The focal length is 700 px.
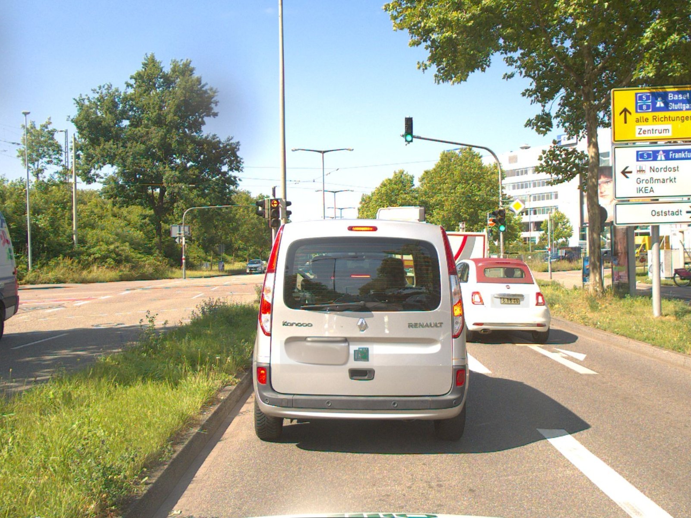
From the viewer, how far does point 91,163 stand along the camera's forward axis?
230 feet

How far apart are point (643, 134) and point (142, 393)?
43.2 feet

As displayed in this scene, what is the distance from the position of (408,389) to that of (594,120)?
15664mm

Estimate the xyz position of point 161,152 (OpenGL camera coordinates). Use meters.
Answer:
(-17.99, 9.95, -68.15)

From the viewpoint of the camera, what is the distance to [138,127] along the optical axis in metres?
73.7

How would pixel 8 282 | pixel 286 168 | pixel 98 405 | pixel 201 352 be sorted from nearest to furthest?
pixel 98 405
pixel 201 352
pixel 8 282
pixel 286 168

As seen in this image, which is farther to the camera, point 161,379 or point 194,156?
point 194,156

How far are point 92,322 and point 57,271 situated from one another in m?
28.8

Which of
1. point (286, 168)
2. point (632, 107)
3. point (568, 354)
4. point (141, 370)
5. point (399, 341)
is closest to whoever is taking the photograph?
point (399, 341)

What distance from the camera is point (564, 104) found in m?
19.3

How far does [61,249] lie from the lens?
47.2 meters

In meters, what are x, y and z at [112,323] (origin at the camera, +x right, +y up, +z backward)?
(-5.92, -1.57, -17.68)

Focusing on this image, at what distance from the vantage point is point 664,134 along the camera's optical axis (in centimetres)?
1542

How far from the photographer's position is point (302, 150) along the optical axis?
59640mm

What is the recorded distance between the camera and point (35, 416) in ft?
18.4

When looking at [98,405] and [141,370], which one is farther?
[141,370]

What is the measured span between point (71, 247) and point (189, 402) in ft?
155

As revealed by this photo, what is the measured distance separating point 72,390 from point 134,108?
2706 inches

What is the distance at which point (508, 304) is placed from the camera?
12.3 meters

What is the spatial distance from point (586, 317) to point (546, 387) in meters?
7.78

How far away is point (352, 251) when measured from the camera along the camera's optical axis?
7587 millimetres

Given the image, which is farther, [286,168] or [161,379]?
[286,168]

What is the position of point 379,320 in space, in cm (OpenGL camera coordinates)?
(26, -45, -534)
